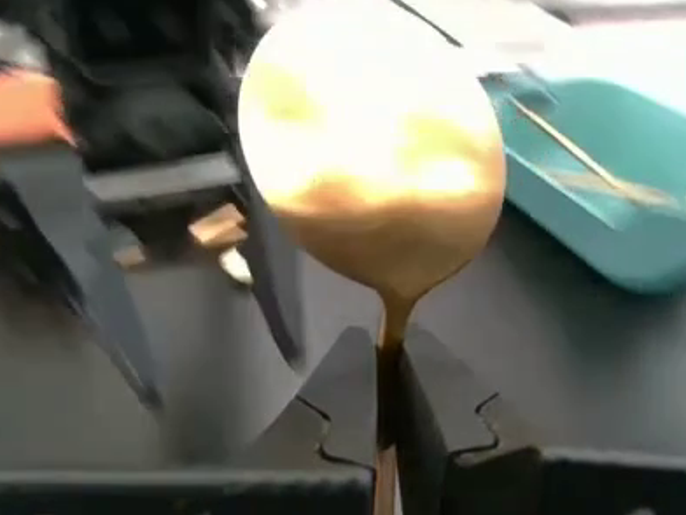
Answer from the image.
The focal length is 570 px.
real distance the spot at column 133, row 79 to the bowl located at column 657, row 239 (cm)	34.3
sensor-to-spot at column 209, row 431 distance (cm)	31.5
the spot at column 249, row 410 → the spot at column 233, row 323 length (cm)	7.2
